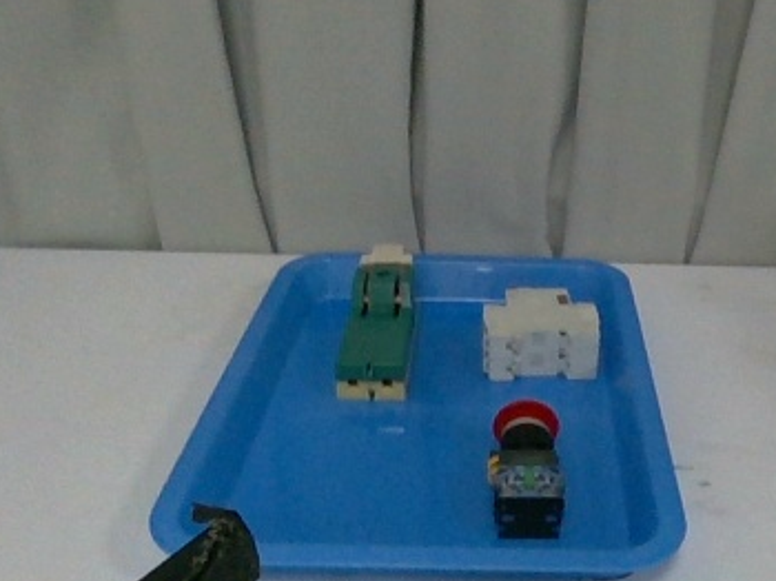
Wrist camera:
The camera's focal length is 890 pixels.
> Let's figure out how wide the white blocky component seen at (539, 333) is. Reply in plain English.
roughly 0.074 meters
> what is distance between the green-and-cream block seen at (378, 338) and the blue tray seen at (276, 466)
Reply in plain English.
Best guess: 0.109 meters.
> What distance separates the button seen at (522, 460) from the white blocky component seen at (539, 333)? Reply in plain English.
Just about 0.122 meters.
